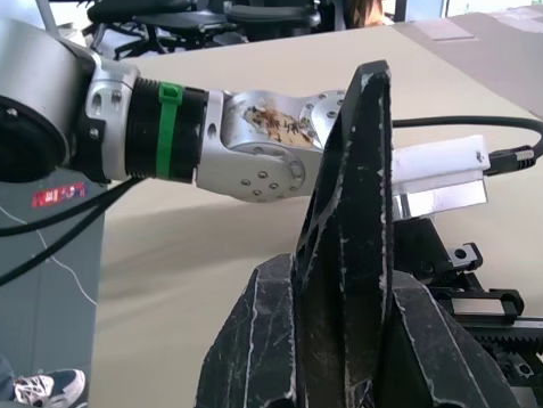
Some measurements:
Check whether the distance from the camera to pixel (243, 164) is below 10 cm.
No.
How far back from the lens is pixel (339, 21) in centimetres? Digits only.
135.0
camera distance: pixel (347, 22) less than pixel (103, 268)?
No.
Which is nearer in depth, pixel (438, 49) or pixel (303, 267)?
pixel (303, 267)
Please determine how far apart pixel (339, 21) and pixel (438, 49) are. In centimetres, please. Digits only.
85.3
Tell me the distance between pixel (310, 135) and pixel (347, 22). In centimetres, please. Digits only.
127.5
